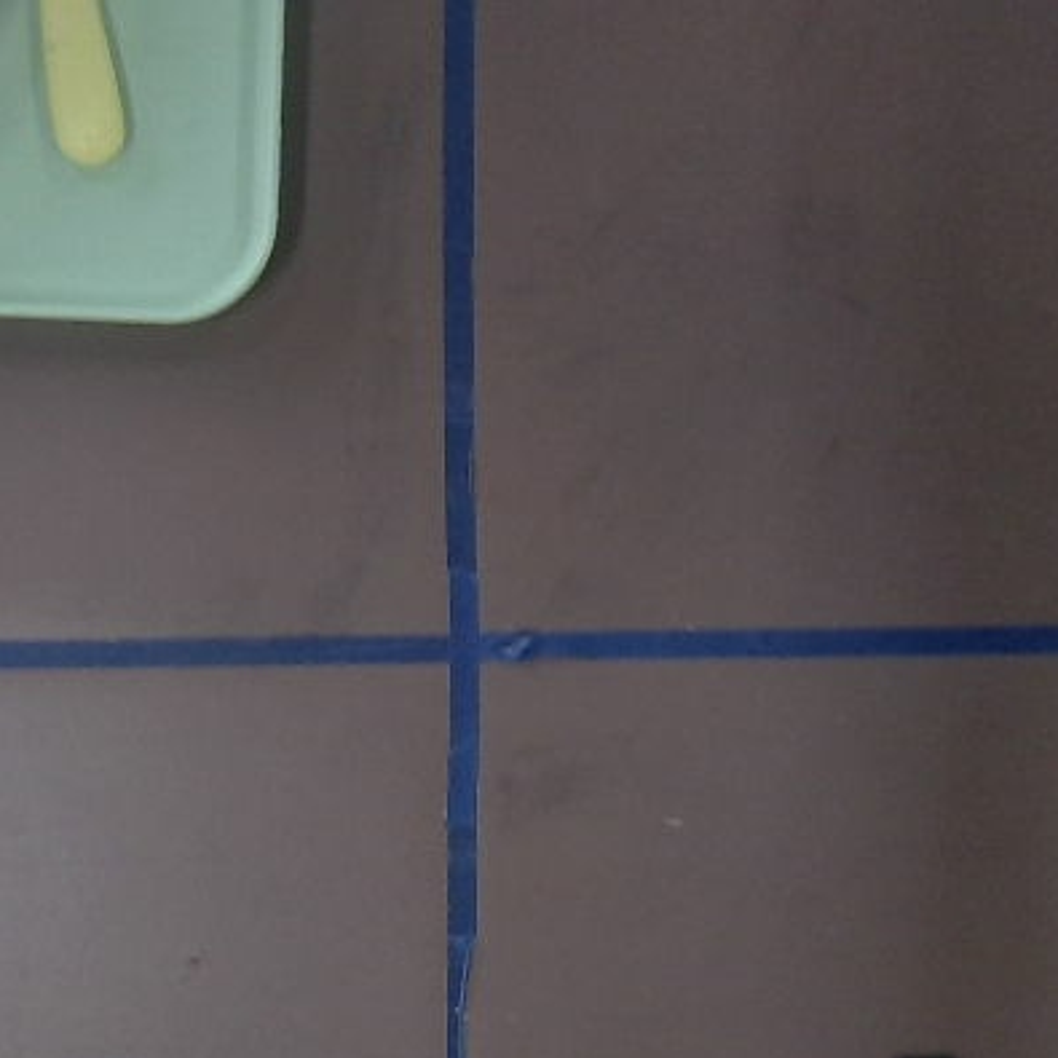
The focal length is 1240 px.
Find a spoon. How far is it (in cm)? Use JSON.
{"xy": [87, 105], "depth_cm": 39.8}
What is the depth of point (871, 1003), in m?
0.44
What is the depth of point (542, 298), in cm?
41.0
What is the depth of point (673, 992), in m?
0.44
